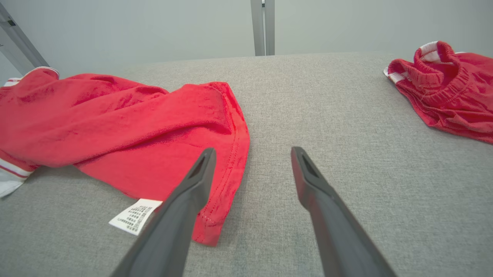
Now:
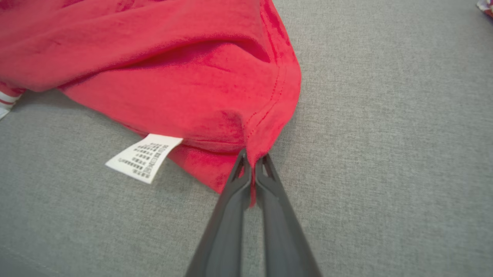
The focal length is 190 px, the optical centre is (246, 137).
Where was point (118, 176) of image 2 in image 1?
[117, 230]
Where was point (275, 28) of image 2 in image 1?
[234, 108]
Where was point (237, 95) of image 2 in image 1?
hidden
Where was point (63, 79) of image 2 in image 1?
[78, 158]
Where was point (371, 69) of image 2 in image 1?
[302, 132]
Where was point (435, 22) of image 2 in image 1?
[349, 91]
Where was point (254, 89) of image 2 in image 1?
[217, 155]
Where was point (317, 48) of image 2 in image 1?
[265, 119]
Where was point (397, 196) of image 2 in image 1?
hidden
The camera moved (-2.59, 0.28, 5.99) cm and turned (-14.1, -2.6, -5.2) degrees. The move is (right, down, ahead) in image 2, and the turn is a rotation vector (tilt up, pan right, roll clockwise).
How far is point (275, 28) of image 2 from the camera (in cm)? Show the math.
Same point in image 1: (234, 108)
Lens distortion: small
Corrected for the turn = (234, 108) rotated by (14.1, 2.6, 5.2) degrees = (247, 57)
Parallax in y = 57 - 28 = 29 px
Pixels from centre = 57 - 137 = -80 px
Depth = (focal length * move down - pixels from centre * move ahead) / parallax = (190 * 0.28 - (-80) * 5.99) / 29 = (53.2 - (-479.2)) / 29 = 532.4 / 29 = 18.4 cm
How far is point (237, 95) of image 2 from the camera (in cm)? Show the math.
Same point in image 1: hidden, so can't triangulate
Depth by eye ≈ 13.2 cm
